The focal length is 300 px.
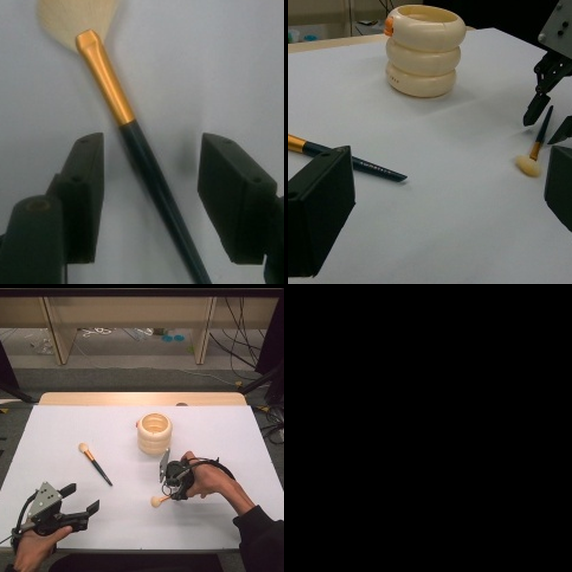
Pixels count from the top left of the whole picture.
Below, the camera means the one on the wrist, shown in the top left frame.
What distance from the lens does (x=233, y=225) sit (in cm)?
7.4

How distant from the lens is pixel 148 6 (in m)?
0.110

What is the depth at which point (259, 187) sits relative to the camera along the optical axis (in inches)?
2.73

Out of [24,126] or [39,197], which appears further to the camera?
[24,126]

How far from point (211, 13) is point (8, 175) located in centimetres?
10.1

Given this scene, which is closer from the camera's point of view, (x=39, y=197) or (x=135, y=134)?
(x=39, y=197)

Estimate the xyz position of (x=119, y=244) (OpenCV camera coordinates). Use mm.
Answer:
(-9, 42, 122)

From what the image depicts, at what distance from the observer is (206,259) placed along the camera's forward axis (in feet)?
0.417

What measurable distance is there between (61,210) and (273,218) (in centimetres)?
4.8

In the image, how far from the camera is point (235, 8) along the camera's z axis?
114 mm

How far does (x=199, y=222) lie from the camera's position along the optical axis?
0.124 metres

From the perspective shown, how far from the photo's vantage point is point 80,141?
92mm

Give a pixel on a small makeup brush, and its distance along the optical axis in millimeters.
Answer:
[123, 102], 109 millimeters

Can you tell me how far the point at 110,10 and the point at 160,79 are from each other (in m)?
0.032

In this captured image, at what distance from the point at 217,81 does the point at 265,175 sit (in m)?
0.054

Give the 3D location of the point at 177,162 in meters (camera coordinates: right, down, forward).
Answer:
(0.014, 0.008, 0.120)

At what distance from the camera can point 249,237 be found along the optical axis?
0.073 m
